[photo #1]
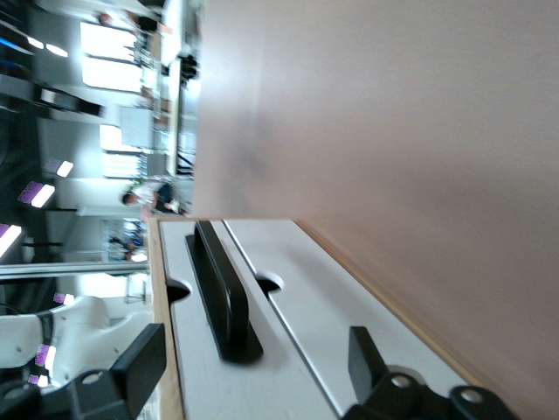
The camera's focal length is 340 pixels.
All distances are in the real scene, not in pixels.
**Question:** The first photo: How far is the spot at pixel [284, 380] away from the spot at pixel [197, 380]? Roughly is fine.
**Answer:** 2 in

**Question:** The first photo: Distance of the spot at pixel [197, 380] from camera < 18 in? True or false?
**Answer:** true

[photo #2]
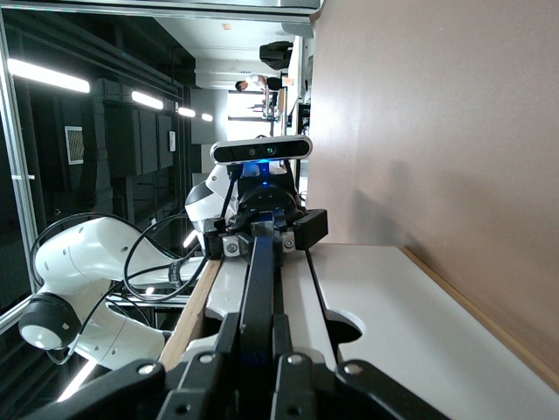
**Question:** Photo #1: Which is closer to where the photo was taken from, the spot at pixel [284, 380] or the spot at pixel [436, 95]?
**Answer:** the spot at pixel [284, 380]

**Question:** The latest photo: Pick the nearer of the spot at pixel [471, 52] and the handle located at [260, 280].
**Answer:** the handle located at [260, 280]

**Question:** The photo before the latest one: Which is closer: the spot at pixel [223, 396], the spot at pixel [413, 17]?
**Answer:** the spot at pixel [223, 396]

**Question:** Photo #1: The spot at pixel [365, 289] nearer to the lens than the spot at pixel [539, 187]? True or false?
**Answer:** false

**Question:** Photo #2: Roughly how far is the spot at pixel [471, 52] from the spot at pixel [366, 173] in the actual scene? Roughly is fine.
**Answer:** 11 in

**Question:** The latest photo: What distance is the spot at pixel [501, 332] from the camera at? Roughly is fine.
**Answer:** 8 in

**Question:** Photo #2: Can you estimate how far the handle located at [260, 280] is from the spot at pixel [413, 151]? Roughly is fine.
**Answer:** 10 in

